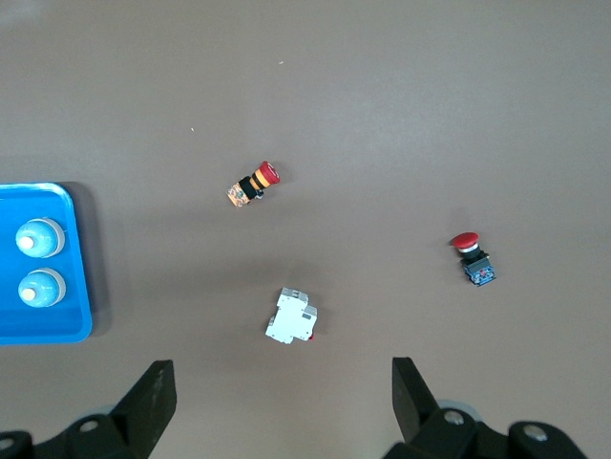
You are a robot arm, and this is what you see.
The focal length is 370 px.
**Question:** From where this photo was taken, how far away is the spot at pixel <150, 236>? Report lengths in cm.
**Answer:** Roughly 59.9 cm.

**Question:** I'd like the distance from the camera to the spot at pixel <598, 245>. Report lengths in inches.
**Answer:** Roughly 22.5 in.

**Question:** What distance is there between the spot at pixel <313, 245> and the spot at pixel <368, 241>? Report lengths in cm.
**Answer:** Roughly 8.8 cm.

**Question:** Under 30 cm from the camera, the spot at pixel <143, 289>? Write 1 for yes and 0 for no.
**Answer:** 0

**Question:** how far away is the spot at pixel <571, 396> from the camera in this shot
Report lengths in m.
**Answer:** Roughly 0.621 m.

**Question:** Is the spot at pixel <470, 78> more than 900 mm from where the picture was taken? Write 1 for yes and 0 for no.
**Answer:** 0

